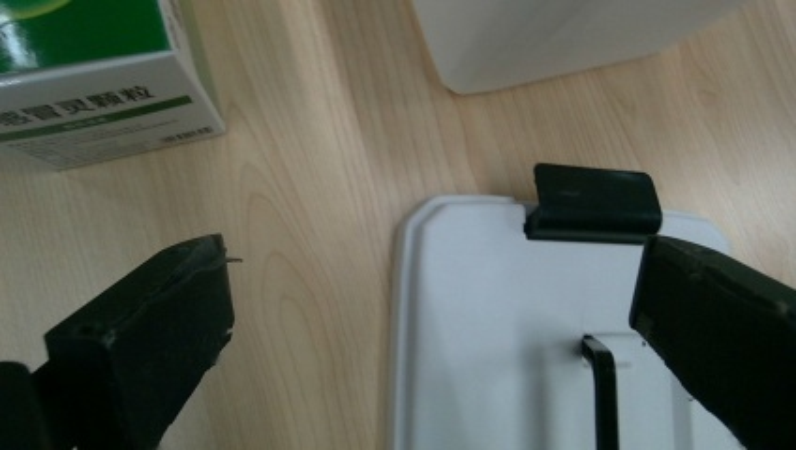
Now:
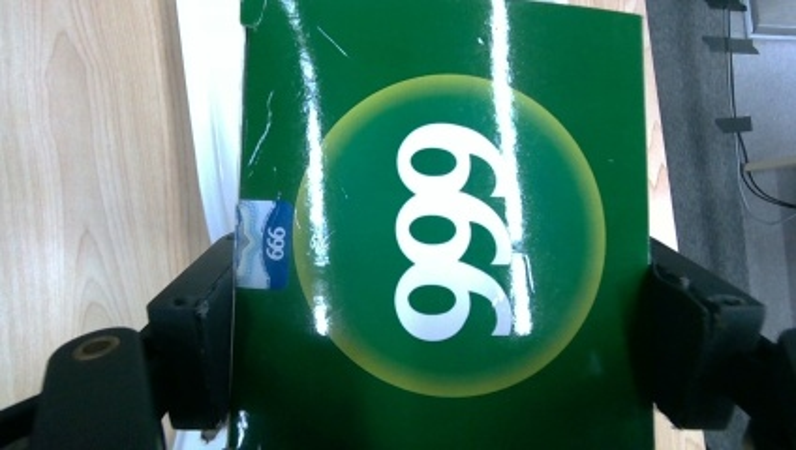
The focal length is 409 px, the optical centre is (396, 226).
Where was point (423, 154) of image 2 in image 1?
out of view
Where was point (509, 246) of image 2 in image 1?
out of view
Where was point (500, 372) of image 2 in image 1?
out of view
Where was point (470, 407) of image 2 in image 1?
out of view
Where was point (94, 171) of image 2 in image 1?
[228, 29]
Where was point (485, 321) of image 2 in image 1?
out of view
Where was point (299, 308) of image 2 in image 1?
out of view
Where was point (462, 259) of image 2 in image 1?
out of view
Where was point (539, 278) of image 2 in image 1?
out of view
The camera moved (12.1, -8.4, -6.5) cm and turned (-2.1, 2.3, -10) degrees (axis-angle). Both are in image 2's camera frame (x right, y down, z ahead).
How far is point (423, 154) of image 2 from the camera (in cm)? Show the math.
In image 1: out of view, so can't triangulate
Estimated depth: about 7.6 cm
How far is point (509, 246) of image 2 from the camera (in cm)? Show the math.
In image 1: out of view, so can't triangulate
Estimated depth: about 7.7 cm
